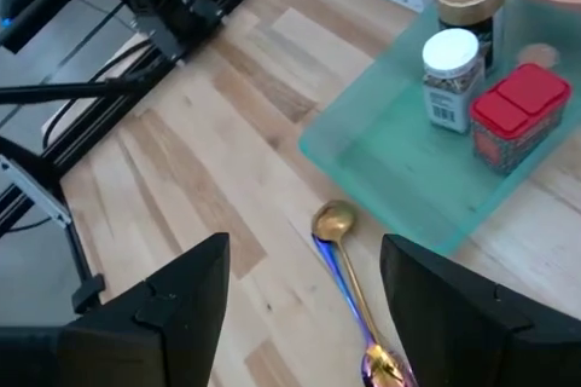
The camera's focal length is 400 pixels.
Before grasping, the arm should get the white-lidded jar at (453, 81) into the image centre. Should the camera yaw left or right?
right

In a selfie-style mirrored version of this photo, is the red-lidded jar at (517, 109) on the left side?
yes

